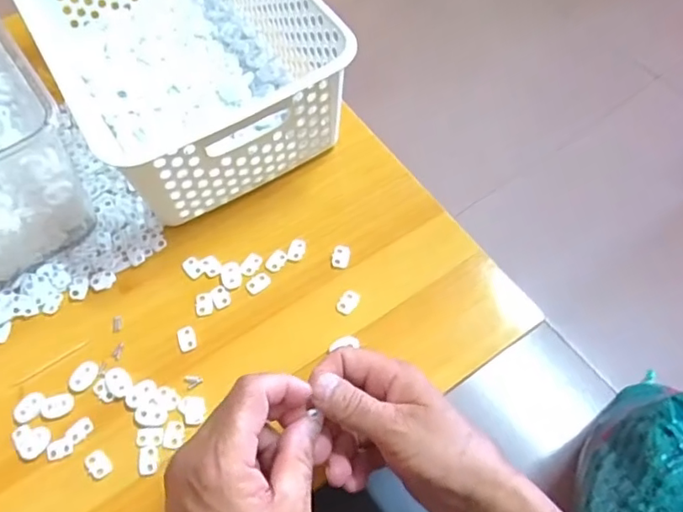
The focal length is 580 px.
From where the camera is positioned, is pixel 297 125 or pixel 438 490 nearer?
pixel 438 490

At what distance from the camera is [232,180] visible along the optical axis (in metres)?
0.467

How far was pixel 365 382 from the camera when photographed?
14.46 inches

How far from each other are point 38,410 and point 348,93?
4.203 feet

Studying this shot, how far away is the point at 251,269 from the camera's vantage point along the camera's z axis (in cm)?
47.0

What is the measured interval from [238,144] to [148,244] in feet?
0.397

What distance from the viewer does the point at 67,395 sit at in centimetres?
42.4

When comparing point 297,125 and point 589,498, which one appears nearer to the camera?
point 297,125

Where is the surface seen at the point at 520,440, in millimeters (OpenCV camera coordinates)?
(290, 299, 937)

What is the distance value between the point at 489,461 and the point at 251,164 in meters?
0.280

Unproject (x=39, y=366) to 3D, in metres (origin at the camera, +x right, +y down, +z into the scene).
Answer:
(-0.230, 0.084, 0.439)

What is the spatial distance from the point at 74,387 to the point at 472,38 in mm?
1216

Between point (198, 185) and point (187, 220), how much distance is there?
44mm

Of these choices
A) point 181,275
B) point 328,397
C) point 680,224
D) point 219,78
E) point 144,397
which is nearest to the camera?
point 328,397

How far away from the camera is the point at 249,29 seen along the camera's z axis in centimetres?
56.9

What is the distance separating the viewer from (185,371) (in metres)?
0.431

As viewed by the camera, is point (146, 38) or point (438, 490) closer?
point (438, 490)

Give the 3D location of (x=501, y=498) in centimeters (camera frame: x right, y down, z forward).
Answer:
(8.9, 13.4, 31.9)

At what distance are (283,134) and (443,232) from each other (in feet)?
0.497

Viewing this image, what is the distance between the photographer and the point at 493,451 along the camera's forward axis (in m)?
0.331

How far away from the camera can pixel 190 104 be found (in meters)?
0.530

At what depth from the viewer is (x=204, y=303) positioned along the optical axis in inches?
17.99

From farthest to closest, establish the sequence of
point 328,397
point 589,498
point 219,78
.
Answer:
point 589,498 → point 219,78 → point 328,397
